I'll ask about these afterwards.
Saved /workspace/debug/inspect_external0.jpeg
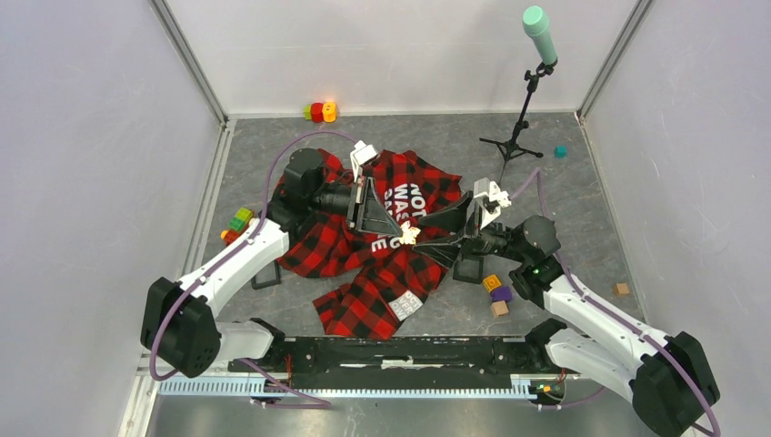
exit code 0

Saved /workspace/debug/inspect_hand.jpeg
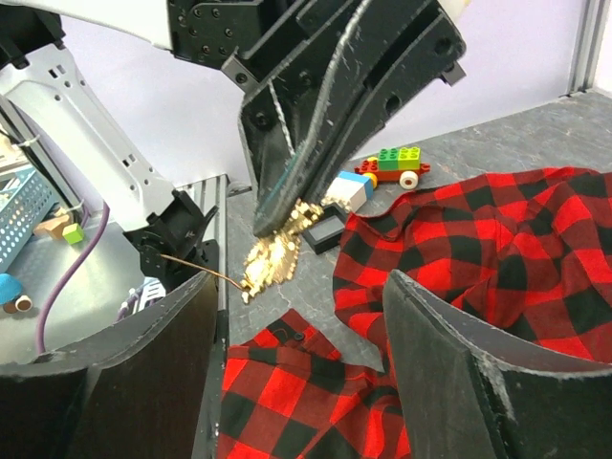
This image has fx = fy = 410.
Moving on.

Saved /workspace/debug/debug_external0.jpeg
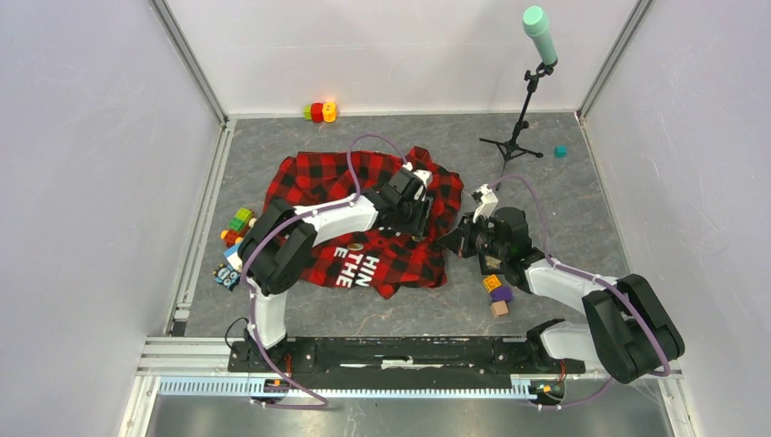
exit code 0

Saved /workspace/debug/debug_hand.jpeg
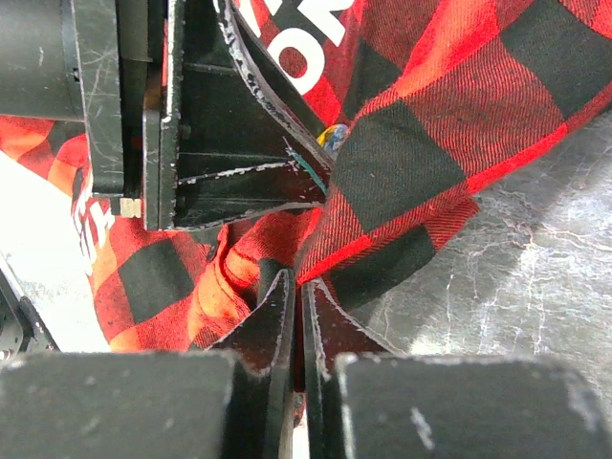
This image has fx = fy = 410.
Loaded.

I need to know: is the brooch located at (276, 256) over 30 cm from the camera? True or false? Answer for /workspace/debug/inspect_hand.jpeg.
False.
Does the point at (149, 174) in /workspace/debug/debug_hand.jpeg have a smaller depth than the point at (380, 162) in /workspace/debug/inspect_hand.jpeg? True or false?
True.
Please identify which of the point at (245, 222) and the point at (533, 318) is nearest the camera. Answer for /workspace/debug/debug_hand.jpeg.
The point at (533, 318).
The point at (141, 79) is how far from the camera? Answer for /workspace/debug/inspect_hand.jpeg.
69.4 cm.
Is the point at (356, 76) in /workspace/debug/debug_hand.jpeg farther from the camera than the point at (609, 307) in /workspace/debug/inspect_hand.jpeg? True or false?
False.
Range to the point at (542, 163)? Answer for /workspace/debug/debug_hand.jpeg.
17.4 cm.
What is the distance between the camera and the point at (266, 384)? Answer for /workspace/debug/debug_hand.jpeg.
4.5 cm.
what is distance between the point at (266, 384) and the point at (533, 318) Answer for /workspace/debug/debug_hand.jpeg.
15.8 cm.
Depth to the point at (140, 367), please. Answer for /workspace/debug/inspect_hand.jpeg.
8.0 cm.
